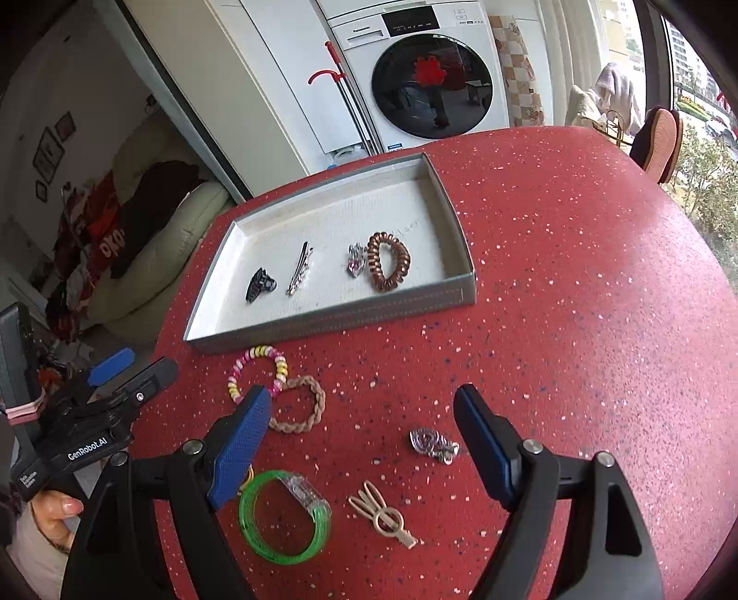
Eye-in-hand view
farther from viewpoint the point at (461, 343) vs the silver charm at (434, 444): the point at (461, 343)
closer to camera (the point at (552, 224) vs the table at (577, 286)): the table at (577, 286)
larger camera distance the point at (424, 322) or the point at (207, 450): the point at (424, 322)
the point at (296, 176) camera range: 957 millimeters
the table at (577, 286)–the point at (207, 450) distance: 257 millimeters
